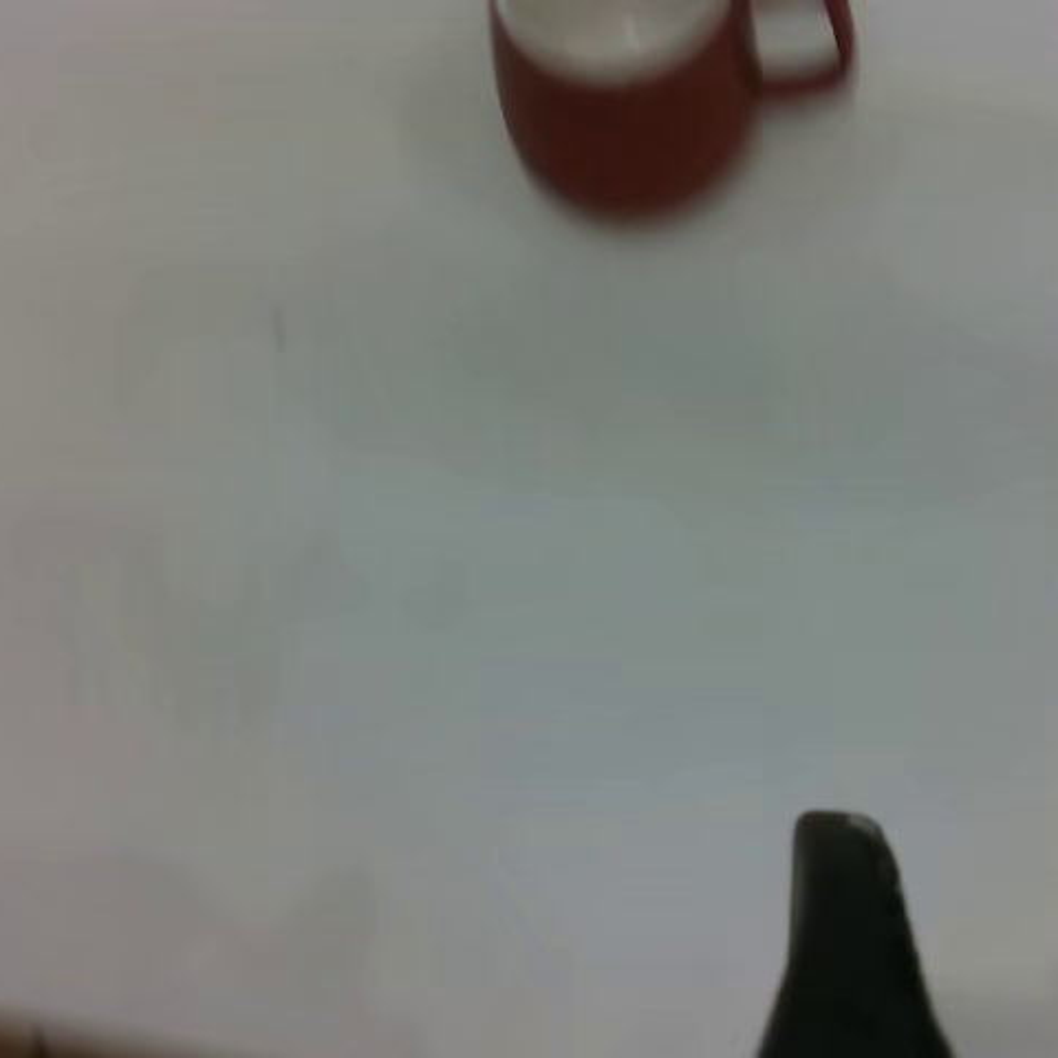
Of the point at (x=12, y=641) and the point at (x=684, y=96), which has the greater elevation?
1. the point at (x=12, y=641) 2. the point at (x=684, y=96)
2
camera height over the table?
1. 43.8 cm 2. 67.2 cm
1
